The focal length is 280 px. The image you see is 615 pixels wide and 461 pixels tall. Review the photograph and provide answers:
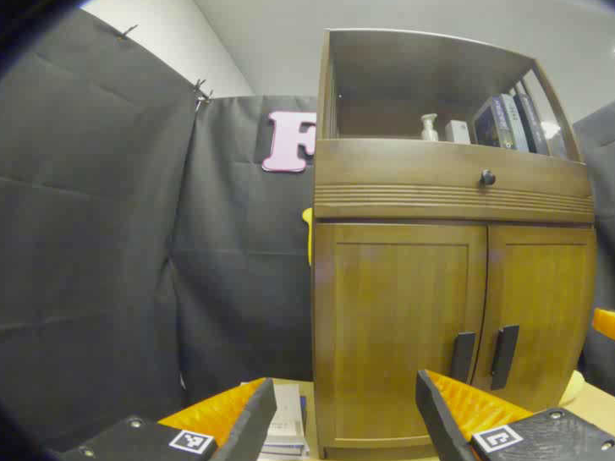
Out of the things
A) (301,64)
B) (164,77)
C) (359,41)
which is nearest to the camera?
(359,41)

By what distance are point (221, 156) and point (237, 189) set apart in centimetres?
20.8

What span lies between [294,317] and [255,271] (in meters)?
0.243

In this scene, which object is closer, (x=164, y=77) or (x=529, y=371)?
(x=529, y=371)

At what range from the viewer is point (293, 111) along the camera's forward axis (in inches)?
44.61

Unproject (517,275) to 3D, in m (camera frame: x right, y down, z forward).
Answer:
(0.278, 0.066, 0.276)

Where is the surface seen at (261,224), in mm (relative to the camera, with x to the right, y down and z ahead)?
(-178, -27, 1037)

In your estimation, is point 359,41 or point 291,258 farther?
point 291,258

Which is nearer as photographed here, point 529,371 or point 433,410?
point 433,410

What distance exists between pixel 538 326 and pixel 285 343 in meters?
0.867

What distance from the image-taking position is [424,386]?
0.119 meters

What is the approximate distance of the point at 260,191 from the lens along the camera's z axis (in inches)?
41.93

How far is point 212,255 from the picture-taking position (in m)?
1.028

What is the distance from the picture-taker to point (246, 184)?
1.076 metres

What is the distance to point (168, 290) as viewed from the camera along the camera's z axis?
0.932m

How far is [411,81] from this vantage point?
661 mm

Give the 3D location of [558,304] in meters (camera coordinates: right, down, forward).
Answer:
(0.365, 0.121, 0.252)

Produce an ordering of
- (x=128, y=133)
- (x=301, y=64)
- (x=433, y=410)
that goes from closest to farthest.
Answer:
(x=433, y=410), (x=128, y=133), (x=301, y=64)

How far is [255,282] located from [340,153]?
773mm

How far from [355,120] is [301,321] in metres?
0.803

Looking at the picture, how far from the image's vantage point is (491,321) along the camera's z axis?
0.907 ft

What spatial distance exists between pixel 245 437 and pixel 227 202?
1.053 metres

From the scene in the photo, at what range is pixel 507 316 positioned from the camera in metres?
0.271
